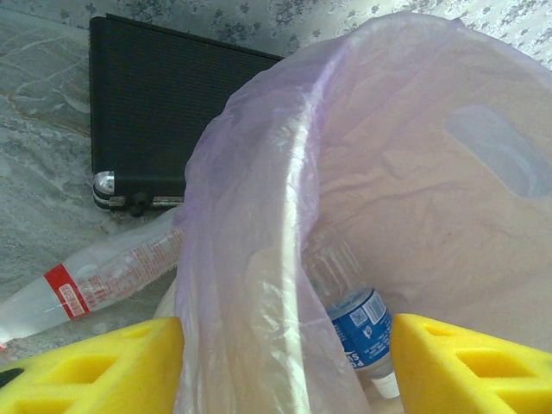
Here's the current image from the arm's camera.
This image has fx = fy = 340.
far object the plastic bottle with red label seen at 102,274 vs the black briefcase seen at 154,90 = black briefcase
